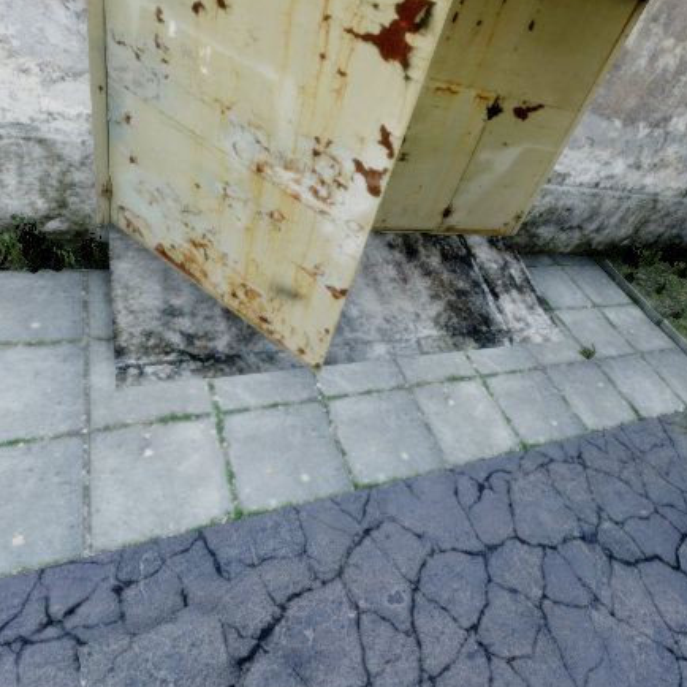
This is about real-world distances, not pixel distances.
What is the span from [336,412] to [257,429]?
788 millimetres

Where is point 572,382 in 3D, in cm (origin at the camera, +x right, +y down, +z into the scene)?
(294, 49, 630)

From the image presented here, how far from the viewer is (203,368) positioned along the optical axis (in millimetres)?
5023

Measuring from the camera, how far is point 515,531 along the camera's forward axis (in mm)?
4662

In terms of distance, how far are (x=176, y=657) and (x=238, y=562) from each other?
66 centimetres

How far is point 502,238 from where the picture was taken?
7.64m

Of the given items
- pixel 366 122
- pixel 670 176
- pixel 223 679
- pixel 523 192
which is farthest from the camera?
pixel 670 176

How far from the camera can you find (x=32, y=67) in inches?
168

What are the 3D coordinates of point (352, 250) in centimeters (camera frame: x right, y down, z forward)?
(8, -71, 381)

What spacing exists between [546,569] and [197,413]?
337 cm

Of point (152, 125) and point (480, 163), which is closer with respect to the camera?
point (152, 125)

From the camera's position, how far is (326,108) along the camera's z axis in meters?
3.32

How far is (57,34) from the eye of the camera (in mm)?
4122

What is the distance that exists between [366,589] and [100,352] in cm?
311

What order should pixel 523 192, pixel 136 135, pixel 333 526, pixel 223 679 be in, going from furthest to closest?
pixel 523 192, pixel 136 135, pixel 333 526, pixel 223 679

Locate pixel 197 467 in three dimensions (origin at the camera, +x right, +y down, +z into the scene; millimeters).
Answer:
(-1165, 988, 4366)

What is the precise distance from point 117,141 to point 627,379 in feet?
21.9

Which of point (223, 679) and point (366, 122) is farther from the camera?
point (223, 679)

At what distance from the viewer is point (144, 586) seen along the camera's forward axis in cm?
372

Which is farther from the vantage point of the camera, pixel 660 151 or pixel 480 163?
pixel 660 151

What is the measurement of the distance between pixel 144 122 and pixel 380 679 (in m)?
4.71

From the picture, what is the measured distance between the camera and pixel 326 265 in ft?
13.2

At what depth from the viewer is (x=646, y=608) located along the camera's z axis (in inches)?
175
